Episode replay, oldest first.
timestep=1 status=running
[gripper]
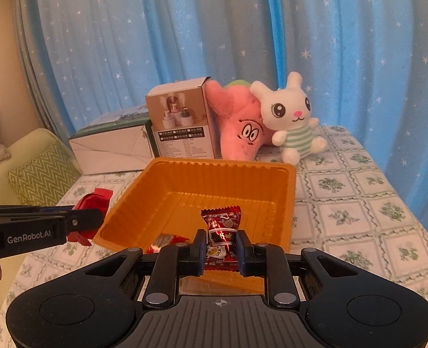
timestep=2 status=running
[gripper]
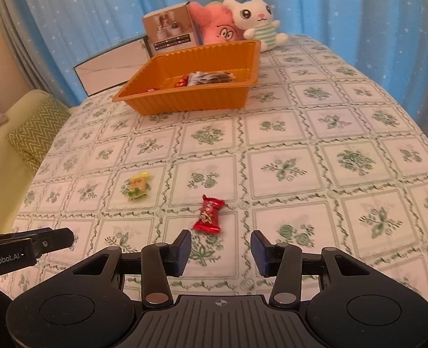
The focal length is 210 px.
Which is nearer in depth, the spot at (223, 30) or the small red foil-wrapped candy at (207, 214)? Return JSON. {"estimate": "small red foil-wrapped candy at (207, 214)"}
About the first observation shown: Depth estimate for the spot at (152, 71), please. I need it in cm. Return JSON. {"estimate_cm": 77.0}
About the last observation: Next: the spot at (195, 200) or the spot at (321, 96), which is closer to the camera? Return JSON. {"estimate": "spot at (195, 200)"}
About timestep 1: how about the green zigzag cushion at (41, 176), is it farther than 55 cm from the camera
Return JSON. {"estimate": true}
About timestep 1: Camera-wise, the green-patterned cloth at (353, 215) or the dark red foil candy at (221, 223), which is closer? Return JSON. {"estimate": "dark red foil candy"}
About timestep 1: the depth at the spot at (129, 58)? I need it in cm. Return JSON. {"estimate_cm": 73.7}
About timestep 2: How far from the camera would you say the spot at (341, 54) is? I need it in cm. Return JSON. {"estimate_cm": 67.9}
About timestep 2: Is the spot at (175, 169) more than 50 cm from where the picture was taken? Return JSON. {"estimate": false}
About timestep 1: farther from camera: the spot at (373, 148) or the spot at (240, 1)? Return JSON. {"estimate": "spot at (373, 148)"}
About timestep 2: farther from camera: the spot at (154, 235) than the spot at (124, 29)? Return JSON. {"estimate": false}
